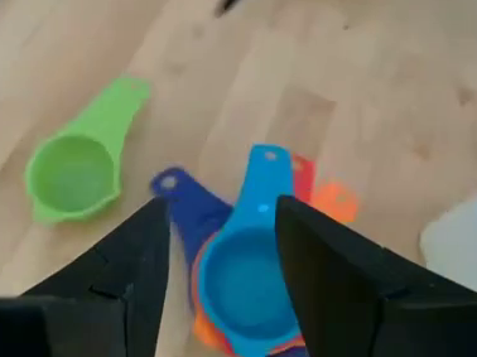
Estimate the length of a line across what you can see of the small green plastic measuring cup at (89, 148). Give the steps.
Real span ≈ 6.1 cm
Edge pixels: (68, 124), (120, 183)
Apparent span = √((120 - 68)² + (183 - 124)²) = 79 px
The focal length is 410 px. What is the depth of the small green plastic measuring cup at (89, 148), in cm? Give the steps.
Distance from the camera = focal length × real span / apparent span = 410 × 6.1 / 79 = 31.7 cm
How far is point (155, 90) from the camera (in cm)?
36.7
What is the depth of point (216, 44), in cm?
39.3
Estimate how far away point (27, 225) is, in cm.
30.8
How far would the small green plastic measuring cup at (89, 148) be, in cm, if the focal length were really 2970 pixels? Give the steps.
Distance from the camera = focal length × real span / apparent span = 2970 × 6.1 / 79 = 229.3 cm
